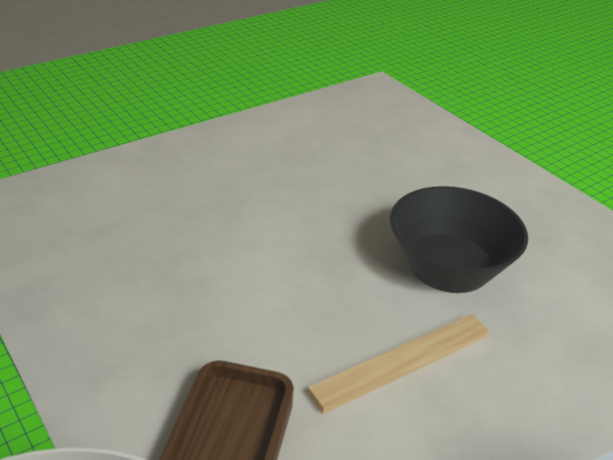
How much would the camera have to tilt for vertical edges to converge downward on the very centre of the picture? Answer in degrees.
52
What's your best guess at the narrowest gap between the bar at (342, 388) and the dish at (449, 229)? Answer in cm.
1.7
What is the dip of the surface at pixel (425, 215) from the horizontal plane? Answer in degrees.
64
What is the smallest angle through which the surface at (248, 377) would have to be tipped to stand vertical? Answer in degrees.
1
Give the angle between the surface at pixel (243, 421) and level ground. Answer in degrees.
0
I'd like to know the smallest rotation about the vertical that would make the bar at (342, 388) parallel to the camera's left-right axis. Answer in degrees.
31
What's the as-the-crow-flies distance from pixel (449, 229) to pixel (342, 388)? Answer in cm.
14.7
